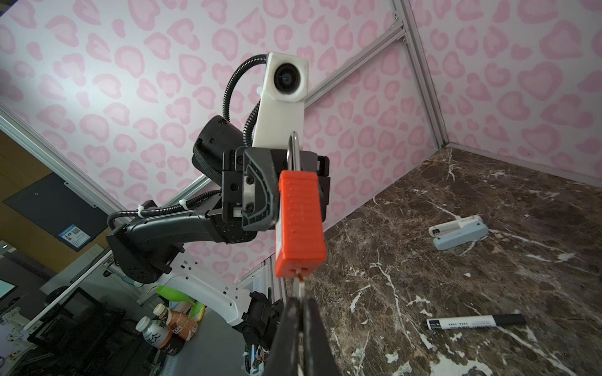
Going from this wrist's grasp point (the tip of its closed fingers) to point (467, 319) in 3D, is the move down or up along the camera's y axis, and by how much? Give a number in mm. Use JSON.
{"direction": "down", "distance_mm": 160}

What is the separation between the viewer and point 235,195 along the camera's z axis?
0.643 feet

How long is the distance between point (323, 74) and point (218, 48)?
1.010 ft

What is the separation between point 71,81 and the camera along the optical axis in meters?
0.553

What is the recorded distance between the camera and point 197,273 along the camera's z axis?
1.459 feet

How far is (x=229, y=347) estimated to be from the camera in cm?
63.2

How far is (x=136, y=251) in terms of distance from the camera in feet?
1.211

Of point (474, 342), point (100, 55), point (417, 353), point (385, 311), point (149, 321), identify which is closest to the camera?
point (474, 342)

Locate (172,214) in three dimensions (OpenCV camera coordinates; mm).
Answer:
(-204, 39, 338)

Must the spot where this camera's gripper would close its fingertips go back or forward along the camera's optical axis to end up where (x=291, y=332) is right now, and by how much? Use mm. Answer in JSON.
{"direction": "back", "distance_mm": 24}

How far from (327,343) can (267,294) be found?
70.5 cm

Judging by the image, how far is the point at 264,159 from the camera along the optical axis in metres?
0.153

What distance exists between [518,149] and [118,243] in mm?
910

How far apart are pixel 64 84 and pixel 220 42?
0.420m

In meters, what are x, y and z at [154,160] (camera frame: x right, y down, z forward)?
(-0.451, -0.082, 0.655)

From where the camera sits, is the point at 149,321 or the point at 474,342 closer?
the point at 474,342

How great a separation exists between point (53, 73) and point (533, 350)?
1118 mm

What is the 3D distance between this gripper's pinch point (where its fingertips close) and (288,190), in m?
0.052

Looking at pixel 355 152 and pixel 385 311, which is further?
pixel 355 152

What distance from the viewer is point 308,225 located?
0.098m

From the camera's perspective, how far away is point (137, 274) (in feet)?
1.296

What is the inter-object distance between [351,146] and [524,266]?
512 millimetres

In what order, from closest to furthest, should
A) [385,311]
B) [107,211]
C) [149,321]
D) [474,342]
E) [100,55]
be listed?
[474,342], [385,311], [100,55], [107,211], [149,321]

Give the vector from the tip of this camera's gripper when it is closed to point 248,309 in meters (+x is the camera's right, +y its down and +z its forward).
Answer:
(-0.118, 0.212, 0.393)

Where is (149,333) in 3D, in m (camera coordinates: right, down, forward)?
(-0.491, 0.443, 0.688)

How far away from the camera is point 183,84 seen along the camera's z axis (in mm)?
601
